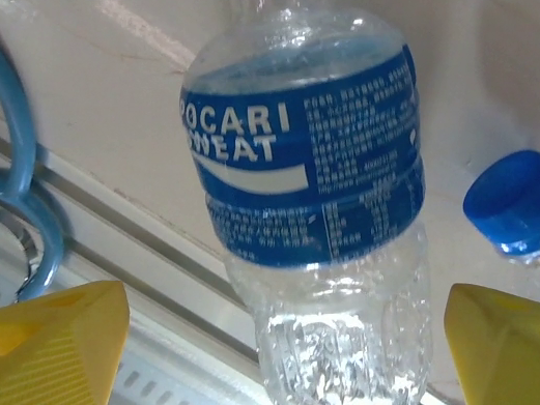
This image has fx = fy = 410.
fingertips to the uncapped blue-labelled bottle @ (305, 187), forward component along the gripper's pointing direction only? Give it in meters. The uncapped blue-labelled bottle @ (305, 187) is 0.008 m ahead.
